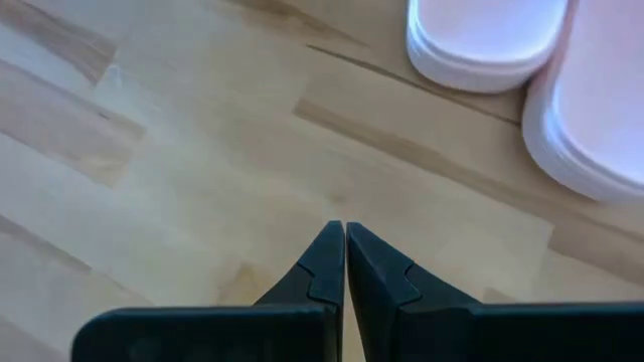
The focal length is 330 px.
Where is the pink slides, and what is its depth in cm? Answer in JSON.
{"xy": [503, 40], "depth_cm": 16.2}
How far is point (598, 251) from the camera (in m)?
0.166
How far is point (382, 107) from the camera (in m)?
0.191
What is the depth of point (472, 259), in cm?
17.0
